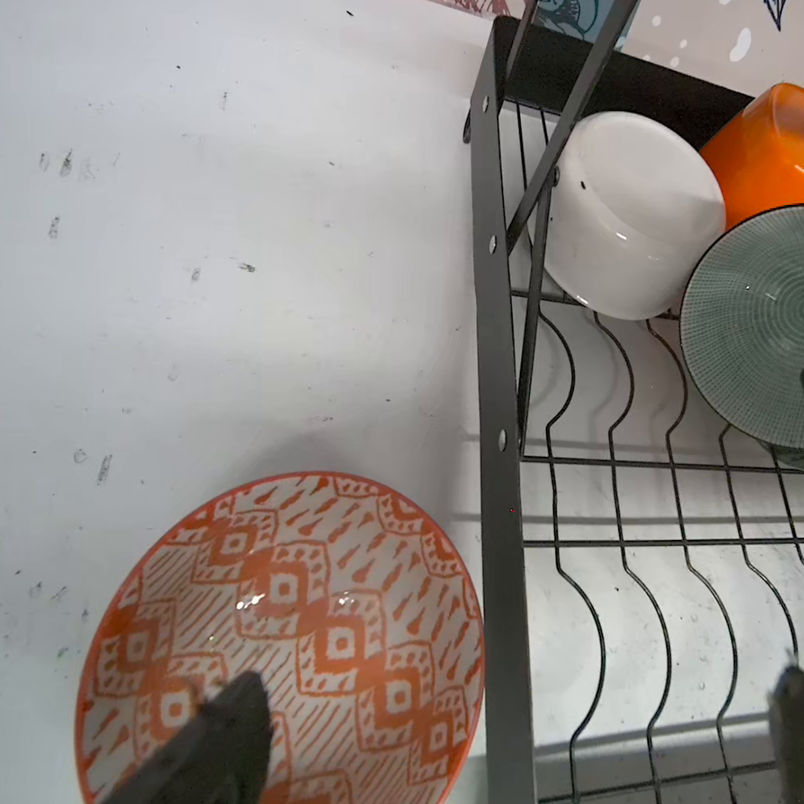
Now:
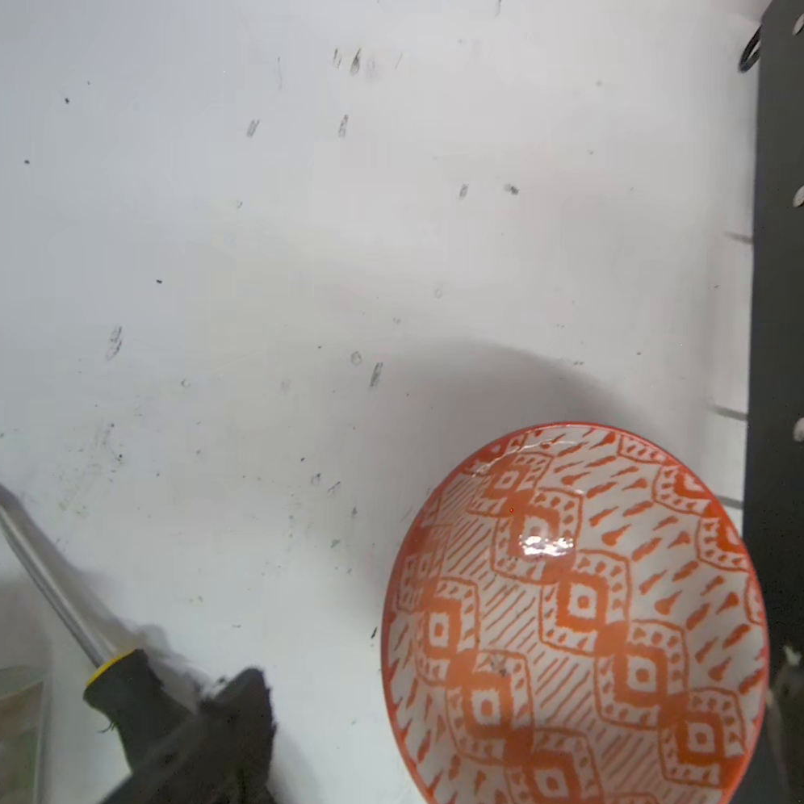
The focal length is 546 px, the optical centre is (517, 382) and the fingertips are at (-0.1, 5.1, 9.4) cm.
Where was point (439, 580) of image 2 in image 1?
[171, 659]
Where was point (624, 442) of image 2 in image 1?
[338, 483]
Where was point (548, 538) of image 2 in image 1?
[299, 591]
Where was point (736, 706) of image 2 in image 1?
[463, 697]
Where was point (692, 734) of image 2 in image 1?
[432, 737]
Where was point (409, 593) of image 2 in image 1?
[116, 678]
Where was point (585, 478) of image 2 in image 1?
[320, 524]
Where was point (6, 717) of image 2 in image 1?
out of view
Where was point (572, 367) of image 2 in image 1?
[322, 424]
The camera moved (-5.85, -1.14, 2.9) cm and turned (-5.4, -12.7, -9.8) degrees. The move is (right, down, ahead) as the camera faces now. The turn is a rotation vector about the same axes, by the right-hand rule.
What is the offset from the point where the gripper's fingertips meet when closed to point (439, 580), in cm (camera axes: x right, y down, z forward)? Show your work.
Match in image 1: (171, 659)
Lens distortion: small
Without the rotation = (171, 659) rotated by (5.4, 12.7, 9.8) degrees = (299, 528)
Parallax in x = 299 - 439 = -140 px
Pixels from centre = 299 - 517 = -218 px
Depth = (focal length × move right - pixels from centre × move ahead) / parallax = (546 × (-5.85) - (-218) × 2.9) / (-140) = (-3194.1 - (-632.2)) / (-140) = -2561.9 / (-140) = 18.3 cm
Right of the camera ≈ -2.6 cm
Down from the camera ≈ 6.2 cm
From the fingertips = (right, down, depth) - fingertips = (-2.6, 6.2, 18.3) - (-0.1, 5.1, 9.4) = (-2.5, 1.1, 8.9) cm
Would closing now pinch that exact spot? no
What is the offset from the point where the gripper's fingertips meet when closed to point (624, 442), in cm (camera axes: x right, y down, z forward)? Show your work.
Match in image 1: (338, 483)
Lens distortion: small
Without the rotation = (338, 483) rotated by (5.4, 12.7, 9.8) degrees = (456, 407)
Parallax in x = 456 - 624 = -168 px
Pixels from centre = 456 - 517 = -61 px
Depth = (focal length × move right - pixels from centre × move ahead) / parallax = (546 × (-5.85) - (-61) × 2.9) / (-168) = (-3194.1 - (-176.9)) / (-168) = -3017.2 / (-168) = 18.0 cm
Right of the camera = (x - centre x) × depth / focal length = (624 - 517) × 18.0 / 546 = 3.5 cm
Down from the camera = (y - centre y) × depth / focal length = (442 - 382) × 18.0 / 546 = 2.0 cm
From the fingertips = (right, down, depth) - fingertips = (3.5, 2.0, 18.0) - (-0.1, 5.1, 9.4) = (3.6, -3.1, 8.6) cm
Would closing now pinch that exact spot? no
